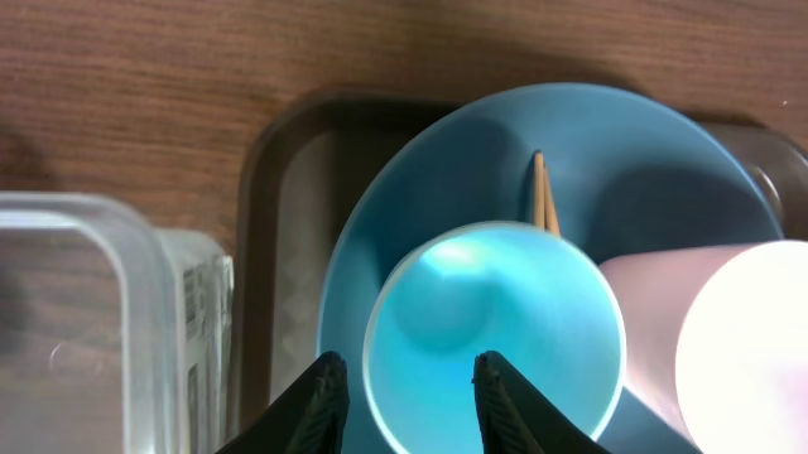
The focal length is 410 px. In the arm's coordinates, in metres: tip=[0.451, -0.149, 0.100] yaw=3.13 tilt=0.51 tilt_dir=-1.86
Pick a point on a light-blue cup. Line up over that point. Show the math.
Light-blue cup: at (498, 289)
Spot straight below the gripper: (377, 316)
Error right in the image: about 0.056 m
Error up in the image: about 0.010 m
Image right, in the arm's axes = (cos(yaw), sin(yaw)) = (cos(3.13), sin(3.13)) = (-1.000, 0.012)
Image up, in the arm's axes = (-sin(yaw), cos(yaw)) = (-0.012, -1.000)
Move = error right * image right + error up * image up = 0.056 * (-1.000, 0.012) + 0.010 * (-0.012, -1.000) = (-0.056, -0.009) m
New position = tip + move = (0.451, -0.149) + (-0.056, -0.009) = (0.395, -0.158) m
Length of the move = sqrt((-0.056)^2 + (-0.009)^2) = 0.057 m
Lined up before the move (within 0.02 m)? 0.057 >= 0.02, so no
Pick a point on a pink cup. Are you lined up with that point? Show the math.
Pink cup: at (713, 300)
Spot straight below the gripper: (377, 316)
Error right in the image: about 0.098 m
Error up in the image: about 0.014 m
Image right, in the arm's axes = (cos(yaw), sin(yaw)) = (cos(3.13), sin(3.13)) = (-1.000, 0.012)
Image up, in the arm's axes = (-sin(yaw), cos(yaw)) = (-0.012, -1.000)
Move = error right * image right + error up * image up = 0.098 * (-1.000, 0.012) + 0.014 * (-0.012, -1.000) = (-0.098, -0.013) m
New position = tip + move = (0.451, -0.149) + (-0.098, -0.013) = (0.353, -0.162) m
Length of the move = sqrt((-0.098)^2 + (-0.013)^2) = 0.099 m
Lined up (within 0.02 m)? 0.099 >= 0.02, so no
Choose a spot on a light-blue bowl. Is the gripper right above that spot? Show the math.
Light-blue bowl: at (654, 191)
Spot straight below the gripper: (377, 316)
Error right in the image: about 0.130 m
Error up in the image: about 0.057 m
Image right, in the arm's axes = (cos(yaw), sin(yaw)) = (cos(3.13), sin(3.13)) = (-1.000, 0.012)
Image up, in the arm's axes = (-sin(yaw), cos(yaw)) = (-0.012, -1.000)
Move = error right * image right + error up * image up = 0.130 * (-1.000, 0.012) + 0.057 * (-0.012, -1.000) = (-0.131, -0.055) m
New position = tip + move = (0.451, -0.149) + (-0.131, -0.055) = (0.320, -0.204) m
Length of the move = sqrt((-0.131)^2 + (-0.055)^2) = 0.142 m
Lined up (within 0.02 m)? 0.142 >= 0.02, so no
